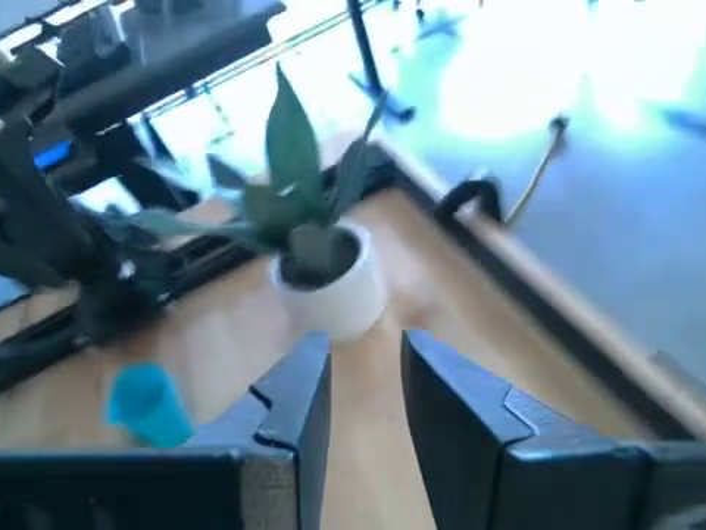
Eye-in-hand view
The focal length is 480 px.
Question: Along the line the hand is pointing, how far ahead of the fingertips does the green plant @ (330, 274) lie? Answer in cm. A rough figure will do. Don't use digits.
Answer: Thirty centimetres.

